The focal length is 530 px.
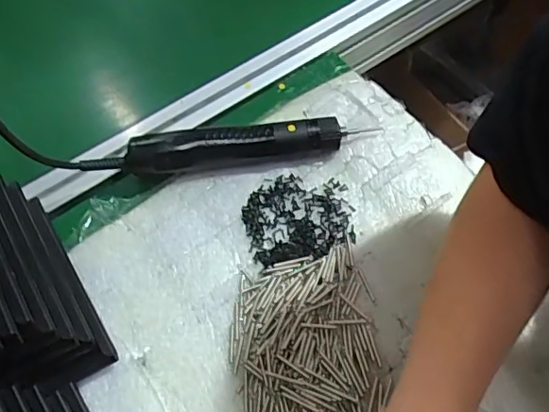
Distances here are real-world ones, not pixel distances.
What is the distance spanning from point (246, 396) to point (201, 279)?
10.5 cm

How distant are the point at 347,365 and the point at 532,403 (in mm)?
145

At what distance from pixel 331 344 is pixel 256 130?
0.668ft

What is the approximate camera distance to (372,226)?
473 mm

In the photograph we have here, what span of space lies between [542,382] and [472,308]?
0.500ft

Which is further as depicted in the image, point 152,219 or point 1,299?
point 152,219

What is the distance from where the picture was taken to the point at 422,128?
0.520m

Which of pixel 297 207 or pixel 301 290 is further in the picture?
pixel 297 207

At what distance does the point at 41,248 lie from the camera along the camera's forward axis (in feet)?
1.425

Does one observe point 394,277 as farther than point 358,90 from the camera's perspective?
No

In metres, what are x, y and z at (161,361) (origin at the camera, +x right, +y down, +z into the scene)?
(-0.090, 0.124, 0.422)

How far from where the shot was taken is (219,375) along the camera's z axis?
0.415 m

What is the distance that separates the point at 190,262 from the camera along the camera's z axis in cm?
46.0

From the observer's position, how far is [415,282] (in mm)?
446

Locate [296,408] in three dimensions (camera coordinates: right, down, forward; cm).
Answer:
(1.6, 15.2, 39.4)

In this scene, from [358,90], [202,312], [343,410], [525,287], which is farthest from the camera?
[358,90]

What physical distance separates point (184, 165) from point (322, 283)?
0.165 meters

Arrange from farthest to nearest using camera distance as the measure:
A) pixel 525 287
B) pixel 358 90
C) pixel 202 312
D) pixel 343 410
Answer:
pixel 358 90
pixel 202 312
pixel 343 410
pixel 525 287

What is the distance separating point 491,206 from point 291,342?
184mm

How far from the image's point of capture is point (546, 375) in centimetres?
41.3

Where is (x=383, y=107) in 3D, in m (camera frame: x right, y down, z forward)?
(0.111, -0.101, 0.535)

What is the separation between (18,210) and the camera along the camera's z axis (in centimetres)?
44.4

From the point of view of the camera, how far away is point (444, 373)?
0.989ft
